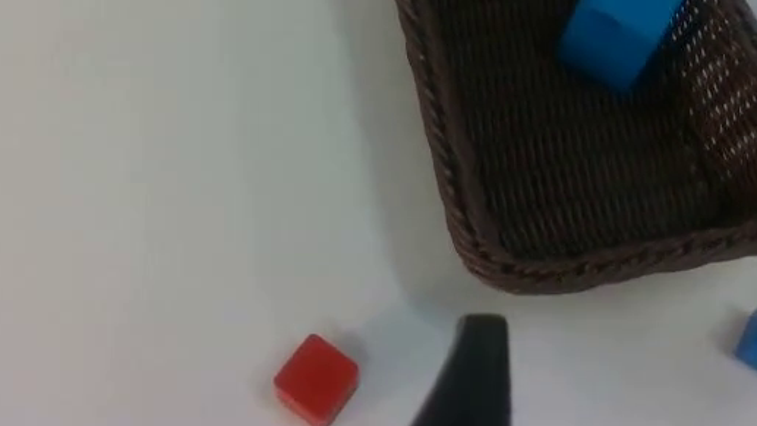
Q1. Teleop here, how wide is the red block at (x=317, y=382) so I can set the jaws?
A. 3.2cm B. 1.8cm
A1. A.

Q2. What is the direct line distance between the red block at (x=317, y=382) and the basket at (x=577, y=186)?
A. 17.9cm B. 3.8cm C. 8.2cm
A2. A.

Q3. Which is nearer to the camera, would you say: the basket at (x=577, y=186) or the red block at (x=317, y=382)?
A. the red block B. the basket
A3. A.

